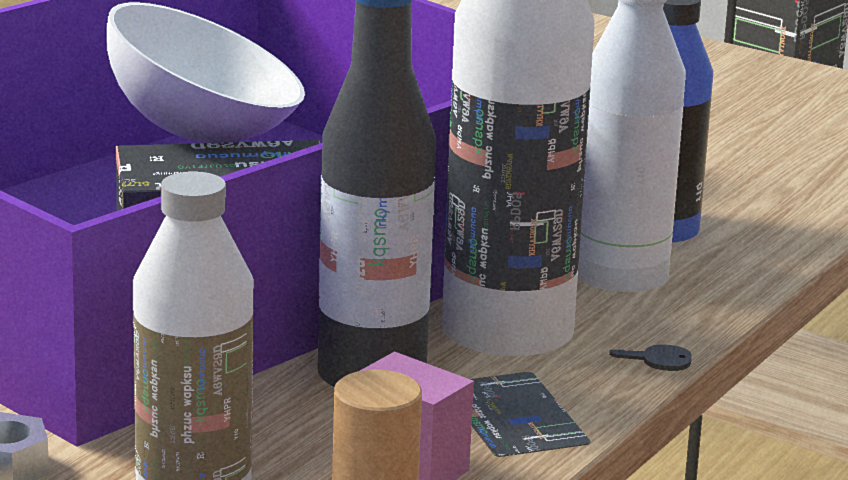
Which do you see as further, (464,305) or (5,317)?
(464,305)

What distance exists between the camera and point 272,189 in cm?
131.0

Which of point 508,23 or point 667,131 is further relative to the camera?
point 667,131

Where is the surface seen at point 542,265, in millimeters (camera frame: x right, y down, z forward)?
(65, 14, 1357)

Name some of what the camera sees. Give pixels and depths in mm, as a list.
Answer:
- card (521, 416): 1309 mm
- key (659, 357): 1374 mm

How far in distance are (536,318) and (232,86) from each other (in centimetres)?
26.3

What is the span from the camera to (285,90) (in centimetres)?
148.5

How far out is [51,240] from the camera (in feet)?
4.029

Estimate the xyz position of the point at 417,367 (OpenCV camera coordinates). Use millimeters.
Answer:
(-3, 64, 1245)

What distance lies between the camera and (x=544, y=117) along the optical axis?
52.01 inches

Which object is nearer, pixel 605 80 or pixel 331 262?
pixel 331 262

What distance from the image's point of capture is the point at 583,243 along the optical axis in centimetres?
146.3

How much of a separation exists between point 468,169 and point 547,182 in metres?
0.044

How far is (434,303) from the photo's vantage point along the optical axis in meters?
1.436

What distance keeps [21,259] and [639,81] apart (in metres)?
0.377

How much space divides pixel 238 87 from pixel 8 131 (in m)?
0.158

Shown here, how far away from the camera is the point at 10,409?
1296 millimetres

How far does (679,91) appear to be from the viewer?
4.672 ft
